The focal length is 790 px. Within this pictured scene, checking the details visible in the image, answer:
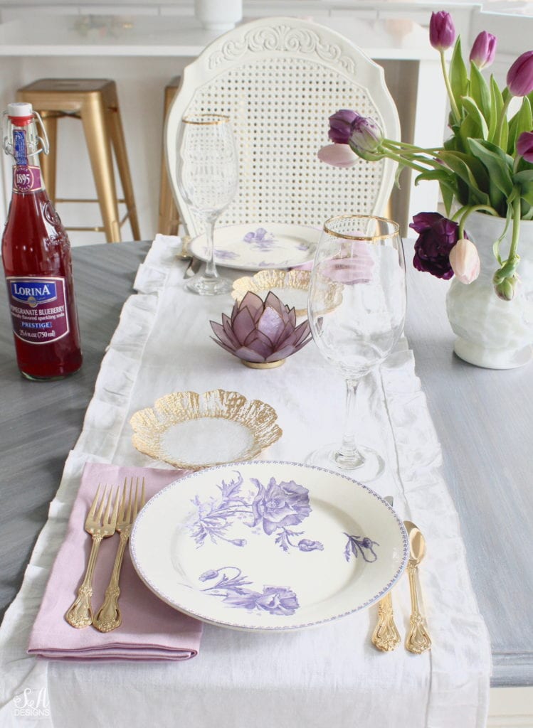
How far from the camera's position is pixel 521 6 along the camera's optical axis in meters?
3.33

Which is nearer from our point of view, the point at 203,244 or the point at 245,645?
the point at 245,645

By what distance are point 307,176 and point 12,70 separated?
1.74 m

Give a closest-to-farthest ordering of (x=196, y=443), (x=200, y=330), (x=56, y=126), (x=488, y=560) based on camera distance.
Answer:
(x=488, y=560)
(x=196, y=443)
(x=200, y=330)
(x=56, y=126)

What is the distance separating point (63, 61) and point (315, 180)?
175 cm

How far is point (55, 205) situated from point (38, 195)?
7.82 ft

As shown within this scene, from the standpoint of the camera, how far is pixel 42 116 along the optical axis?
2566mm

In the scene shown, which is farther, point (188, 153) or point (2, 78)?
point (2, 78)

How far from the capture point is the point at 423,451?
0.69 meters

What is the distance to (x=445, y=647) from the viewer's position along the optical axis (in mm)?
479

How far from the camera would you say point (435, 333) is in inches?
37.4

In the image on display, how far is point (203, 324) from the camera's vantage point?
0.96 m

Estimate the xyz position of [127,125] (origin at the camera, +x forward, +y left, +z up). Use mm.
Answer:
(3010, 530, 913)

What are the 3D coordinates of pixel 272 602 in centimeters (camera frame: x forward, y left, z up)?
(49, 0, -15)

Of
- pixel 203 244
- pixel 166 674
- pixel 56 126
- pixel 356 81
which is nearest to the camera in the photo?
pixel 166 674

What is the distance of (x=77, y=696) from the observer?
47cm

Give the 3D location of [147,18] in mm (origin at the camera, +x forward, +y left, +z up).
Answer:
(2939, 444, 1290)

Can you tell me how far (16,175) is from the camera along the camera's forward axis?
0.76 meters

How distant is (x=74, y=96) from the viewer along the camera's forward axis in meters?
2.51

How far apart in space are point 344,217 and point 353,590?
290 millimetres

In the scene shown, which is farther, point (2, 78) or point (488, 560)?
point (2, 78)

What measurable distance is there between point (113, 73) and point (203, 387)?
2.47 meters

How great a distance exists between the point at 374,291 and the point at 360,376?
0.09m
